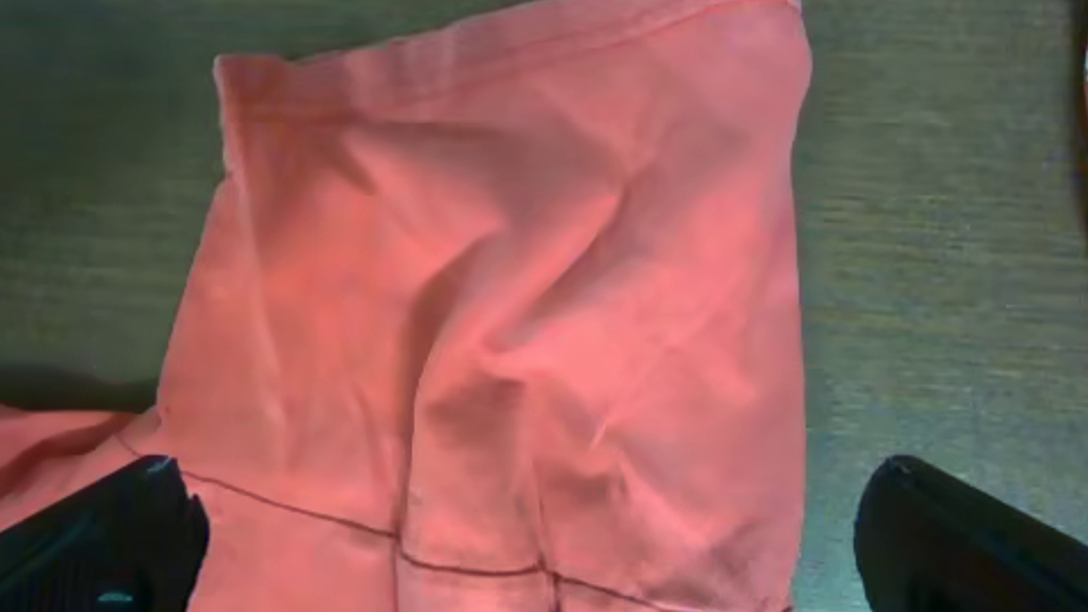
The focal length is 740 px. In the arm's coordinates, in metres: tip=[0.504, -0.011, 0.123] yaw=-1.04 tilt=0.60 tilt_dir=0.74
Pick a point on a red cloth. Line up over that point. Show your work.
Red cloth: at (479, 415)
Going straight down, the gripper lands at: (584, 502)
Offset right in the picture ≈ -0.029 m
Offset up in the picture ≈ 0.024 m
Picture right, in the arm's axes = (cos(yaw), sin(yaw)) = (cos(-1.04), sin(-1.04)) = (0.506, -0.862)
Picture up, in the arm's axes = (-sin(yaw), cos(yaw)) = (0.862, 0.506)
Move = offset right * picture right + offset up * picture up = -0.029 * (0.506, -0.862) + 0.024 * (0.862, 0.506) = (0.006, 0.037) m
Goal = tip + move = (0.504, -0.011) + (0.006, 0.037) = (0.510, 0.026) m
Length of the move = sqrt(0.006^2 + 0.037^2) = 0.037 m
Lined up already (within 0.02 m)? 0.037 >= 0.02, so no
